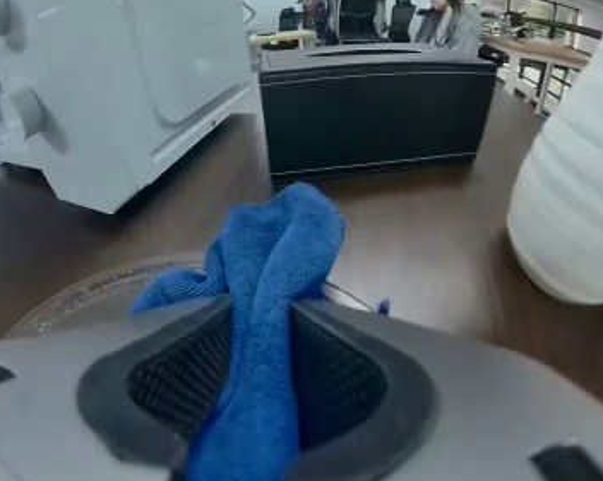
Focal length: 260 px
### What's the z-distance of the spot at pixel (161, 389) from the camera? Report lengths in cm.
6.8 cm or so.

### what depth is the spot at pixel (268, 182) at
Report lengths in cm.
It's about 22.3 cm away.

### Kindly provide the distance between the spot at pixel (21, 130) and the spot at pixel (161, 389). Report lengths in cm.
About 18.8 cm, straight-line.

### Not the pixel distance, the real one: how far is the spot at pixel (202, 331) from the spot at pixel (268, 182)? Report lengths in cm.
15.8 cm or so.

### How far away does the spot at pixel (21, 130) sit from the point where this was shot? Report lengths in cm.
Its depth is about 10.3 cm.

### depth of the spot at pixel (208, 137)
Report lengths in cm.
I'd say 29.4 cm.

